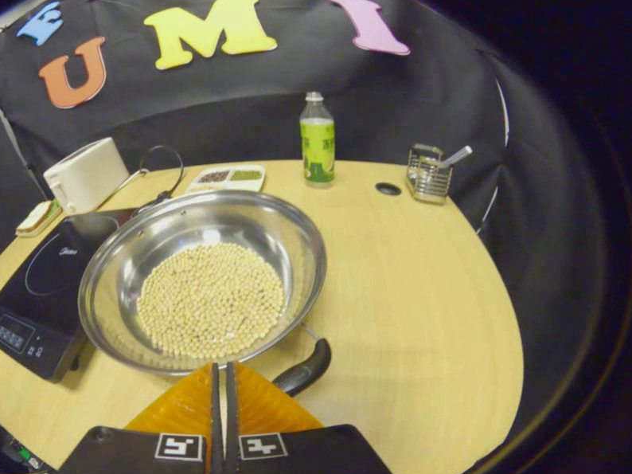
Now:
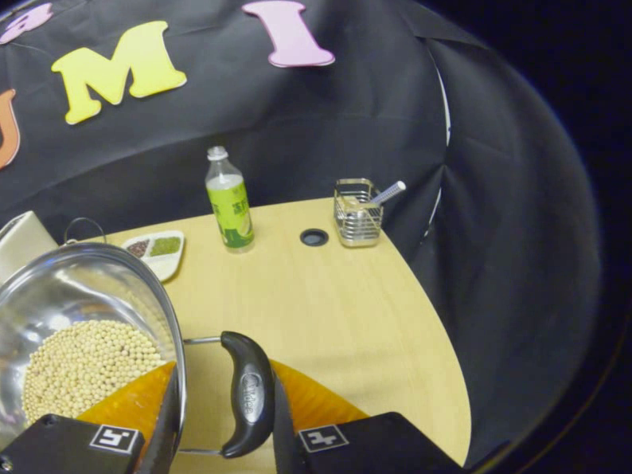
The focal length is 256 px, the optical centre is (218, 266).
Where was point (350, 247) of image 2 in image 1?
[421, 201]
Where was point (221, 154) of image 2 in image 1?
[318, 97]
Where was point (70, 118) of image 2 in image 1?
[160, 64]
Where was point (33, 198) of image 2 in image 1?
[110, 131]
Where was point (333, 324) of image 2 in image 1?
[409, 256]
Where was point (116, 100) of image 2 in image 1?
[208, 54]
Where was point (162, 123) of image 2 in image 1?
[252, 77]
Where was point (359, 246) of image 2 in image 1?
[429, 201]
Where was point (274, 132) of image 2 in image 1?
[354, 101]
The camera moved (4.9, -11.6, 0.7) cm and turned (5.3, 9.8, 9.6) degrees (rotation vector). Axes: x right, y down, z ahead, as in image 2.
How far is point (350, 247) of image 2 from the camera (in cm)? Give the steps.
Same point in image 1: (421, 201)
Lens distortion: too large to triangulate
Depth by eye ≈ 42.3 cm
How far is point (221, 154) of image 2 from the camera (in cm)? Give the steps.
Same point in image 1: (318, 97)
Lens distortion: too large to triangulate
Depth by eye ≈ 36.5 cm
